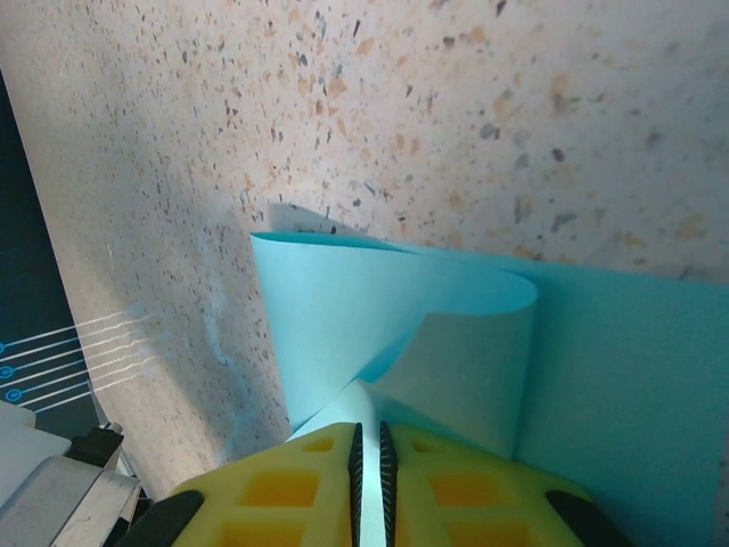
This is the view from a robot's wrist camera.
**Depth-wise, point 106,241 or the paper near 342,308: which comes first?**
the paper near 342,308

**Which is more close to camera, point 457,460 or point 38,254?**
point 457,460

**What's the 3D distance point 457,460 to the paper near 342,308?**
3.9 cm

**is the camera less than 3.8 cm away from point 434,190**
no

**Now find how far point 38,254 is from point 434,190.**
64.9 cm

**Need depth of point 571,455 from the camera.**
6.4 cm

